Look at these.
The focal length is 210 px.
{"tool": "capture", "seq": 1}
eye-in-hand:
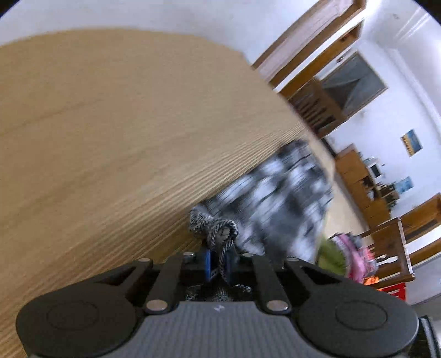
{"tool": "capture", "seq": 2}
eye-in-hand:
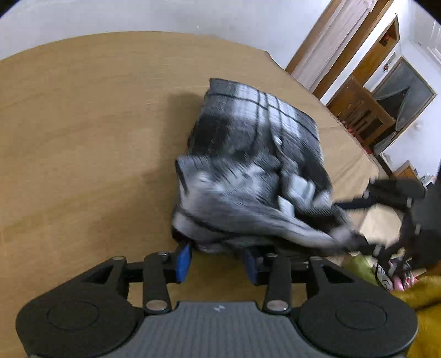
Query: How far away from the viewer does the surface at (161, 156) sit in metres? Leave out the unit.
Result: 0.28
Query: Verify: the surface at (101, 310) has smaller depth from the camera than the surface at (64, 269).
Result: yes
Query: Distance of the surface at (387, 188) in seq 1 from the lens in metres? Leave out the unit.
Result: 3.39
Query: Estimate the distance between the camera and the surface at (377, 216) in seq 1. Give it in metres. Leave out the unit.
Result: 3.45
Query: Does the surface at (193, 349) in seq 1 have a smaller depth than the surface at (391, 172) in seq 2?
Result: yes
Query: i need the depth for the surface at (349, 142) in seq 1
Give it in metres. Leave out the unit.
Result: 3.72
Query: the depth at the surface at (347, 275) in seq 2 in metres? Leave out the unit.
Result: 0.07
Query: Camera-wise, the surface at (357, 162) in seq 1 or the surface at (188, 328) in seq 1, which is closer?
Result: surface at (188, 328) in seq 1
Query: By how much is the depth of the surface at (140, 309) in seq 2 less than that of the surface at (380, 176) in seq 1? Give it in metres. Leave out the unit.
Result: 3.35
